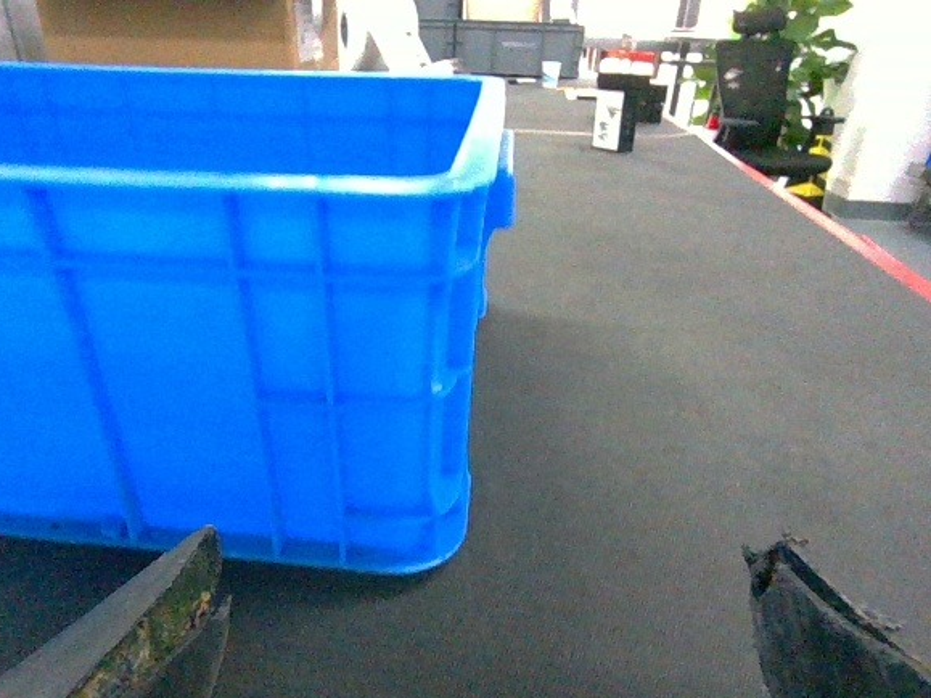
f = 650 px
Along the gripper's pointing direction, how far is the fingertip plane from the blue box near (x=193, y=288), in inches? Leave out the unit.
4.9

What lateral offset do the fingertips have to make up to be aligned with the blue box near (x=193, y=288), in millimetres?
left by 89

